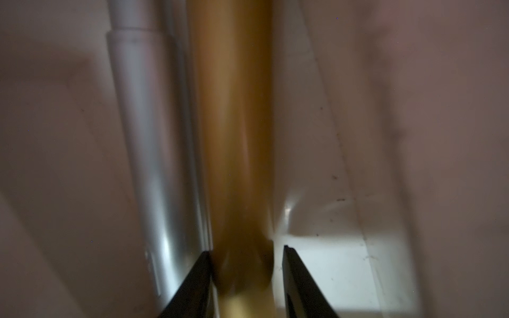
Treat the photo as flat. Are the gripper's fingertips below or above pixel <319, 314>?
In the photo, the gripper's fingertips are above pixel <319, 314>.
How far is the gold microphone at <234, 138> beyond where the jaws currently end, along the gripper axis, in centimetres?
0.5 centimetres in the pointing direction.
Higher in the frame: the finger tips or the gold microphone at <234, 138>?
In the frame, the gold microphone at <234, 138> appears higher than the finger tips.
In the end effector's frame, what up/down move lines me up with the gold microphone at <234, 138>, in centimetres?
The gripper should go 6.3 centimetres up.
